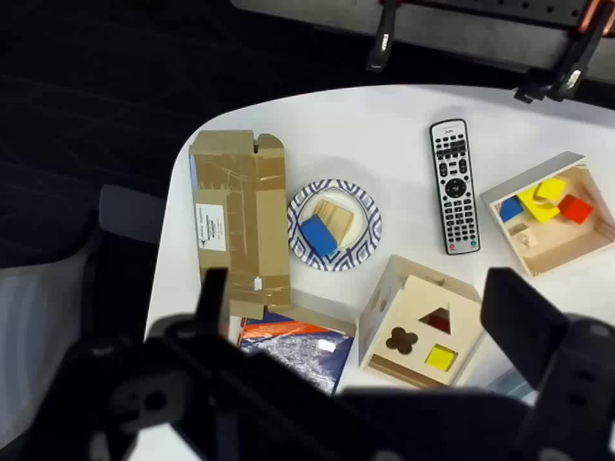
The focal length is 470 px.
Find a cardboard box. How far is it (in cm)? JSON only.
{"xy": [243, 218], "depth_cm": 71.9}
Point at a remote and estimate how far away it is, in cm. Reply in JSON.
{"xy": [455, 186], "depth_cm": 70.0}
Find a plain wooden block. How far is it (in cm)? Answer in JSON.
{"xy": [334, 219], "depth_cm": 75.4}
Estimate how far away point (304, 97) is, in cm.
72.2
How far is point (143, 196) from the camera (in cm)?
95.4
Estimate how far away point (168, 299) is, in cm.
85.7
